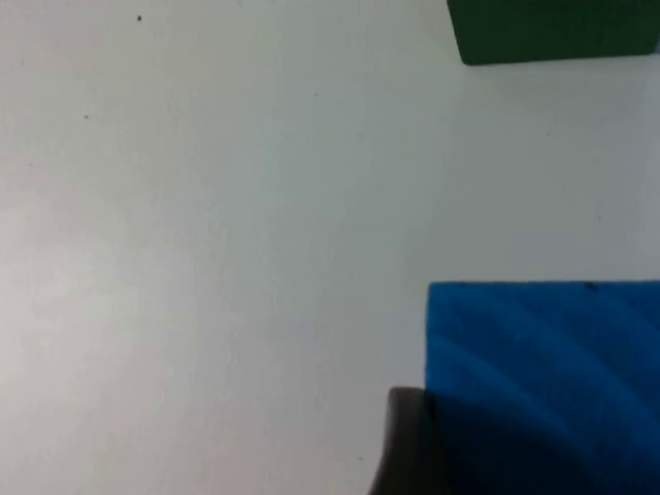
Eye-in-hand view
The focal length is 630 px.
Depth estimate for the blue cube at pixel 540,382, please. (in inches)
The camera is 4.5 inches from the blue cube at pixel 540,382.
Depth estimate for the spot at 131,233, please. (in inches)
The camera is 8.5 inches from the spot at 131,233.
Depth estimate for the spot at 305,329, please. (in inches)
The camera is 7.5 inches from the spot at 305,329.
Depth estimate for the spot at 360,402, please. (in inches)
The camera is 7.1 inches from the spot at 360,402.
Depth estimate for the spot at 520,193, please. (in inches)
The camera is 7.0 inches from the spot at 520,193.
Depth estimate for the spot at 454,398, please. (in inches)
The camera is 4.6 inches from the spot at 454,398.
